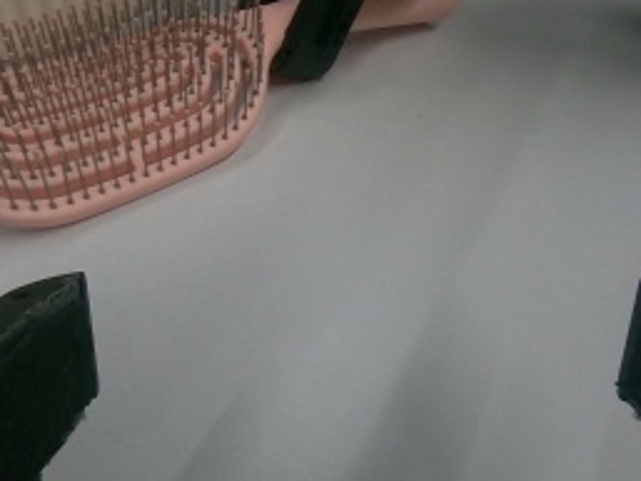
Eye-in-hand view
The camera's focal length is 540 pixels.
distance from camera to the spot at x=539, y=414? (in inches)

5.8 inches

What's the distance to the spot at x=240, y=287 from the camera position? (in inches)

6.2 inches

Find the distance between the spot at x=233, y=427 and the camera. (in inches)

5.2 inches

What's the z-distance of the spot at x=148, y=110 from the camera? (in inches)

7.1 inches

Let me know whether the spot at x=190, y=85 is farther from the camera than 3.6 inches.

yes

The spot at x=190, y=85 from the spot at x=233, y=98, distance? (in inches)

0.6 inches

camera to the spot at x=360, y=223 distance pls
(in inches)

7.1 inches

